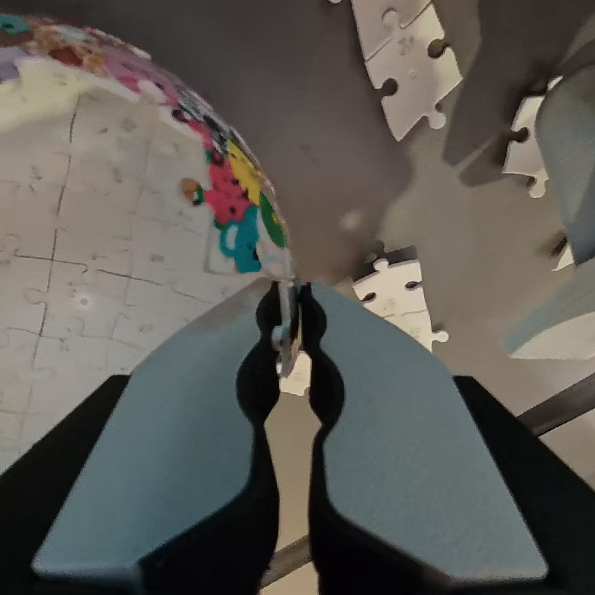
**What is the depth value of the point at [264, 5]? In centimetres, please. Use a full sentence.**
The estimated depth of the point at [264, 5] from the camera is 16.6 centimetres.

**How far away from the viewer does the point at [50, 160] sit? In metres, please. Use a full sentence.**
Along the camera's viewing axis, the point at [50, 160] is 0.171 metres out.

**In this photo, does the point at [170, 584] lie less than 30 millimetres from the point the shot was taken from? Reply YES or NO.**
NO

